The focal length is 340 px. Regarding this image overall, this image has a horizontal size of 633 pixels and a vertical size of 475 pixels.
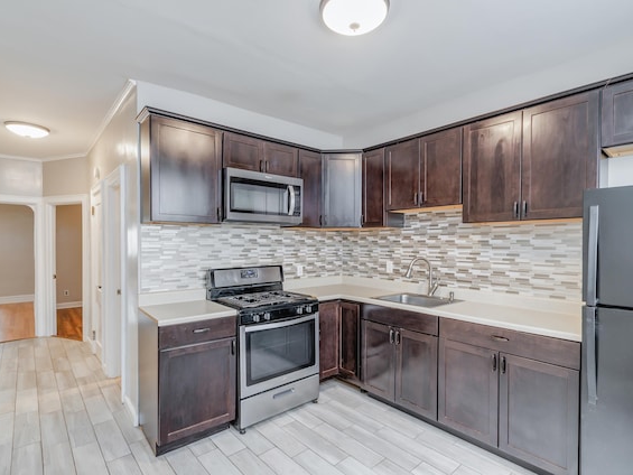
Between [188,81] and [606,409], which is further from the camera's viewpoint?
[188,81]

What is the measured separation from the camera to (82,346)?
4.71 meters

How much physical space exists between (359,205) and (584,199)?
197cm

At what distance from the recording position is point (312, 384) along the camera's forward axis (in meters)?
3.02

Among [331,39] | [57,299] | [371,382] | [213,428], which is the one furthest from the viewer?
[57,299]

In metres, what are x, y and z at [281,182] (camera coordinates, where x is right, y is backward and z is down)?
(-0.31, -3.10, -0.50)

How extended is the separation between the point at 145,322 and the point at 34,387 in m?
1.98

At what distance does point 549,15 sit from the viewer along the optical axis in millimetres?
1918

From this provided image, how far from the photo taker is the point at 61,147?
455cm

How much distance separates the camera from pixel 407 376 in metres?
2.78

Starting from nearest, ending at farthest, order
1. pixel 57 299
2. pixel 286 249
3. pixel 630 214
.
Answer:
pixel 630 214 → pixel 286 249 → pixel 57 299

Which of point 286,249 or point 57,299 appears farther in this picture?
point 57,299

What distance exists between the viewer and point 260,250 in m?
3.48

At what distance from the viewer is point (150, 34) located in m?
2.11

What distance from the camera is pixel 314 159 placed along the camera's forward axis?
11.5ft

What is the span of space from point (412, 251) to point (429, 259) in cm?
21

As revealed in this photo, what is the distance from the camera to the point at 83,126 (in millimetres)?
3781

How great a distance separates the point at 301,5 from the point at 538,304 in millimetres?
2560

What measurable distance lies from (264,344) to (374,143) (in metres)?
2.46

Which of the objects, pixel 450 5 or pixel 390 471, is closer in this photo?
pixel 450 5

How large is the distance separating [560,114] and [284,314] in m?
2.40

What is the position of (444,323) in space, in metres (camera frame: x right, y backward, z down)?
(0.94, -2.53, 0.63)

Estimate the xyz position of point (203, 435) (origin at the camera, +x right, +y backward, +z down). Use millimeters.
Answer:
(-825, -2511, 1442)
